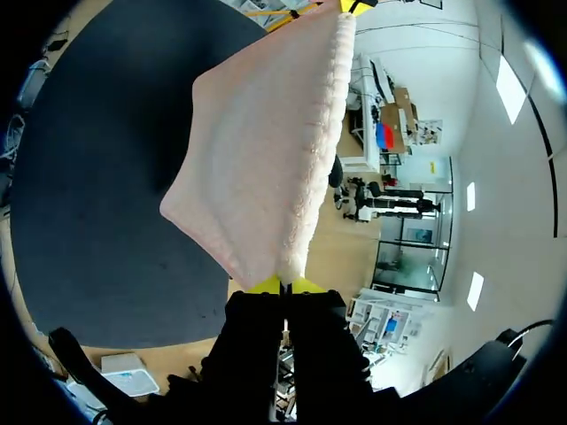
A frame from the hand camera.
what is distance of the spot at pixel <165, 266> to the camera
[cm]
About 36.2 cm.
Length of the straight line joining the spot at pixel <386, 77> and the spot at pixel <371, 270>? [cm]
About 392.1 cm, straight-line.
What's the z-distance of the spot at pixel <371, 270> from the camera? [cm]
The spot at pixel <371, 270> sits about 394.5 cm away.
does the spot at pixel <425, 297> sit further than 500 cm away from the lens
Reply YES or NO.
NO
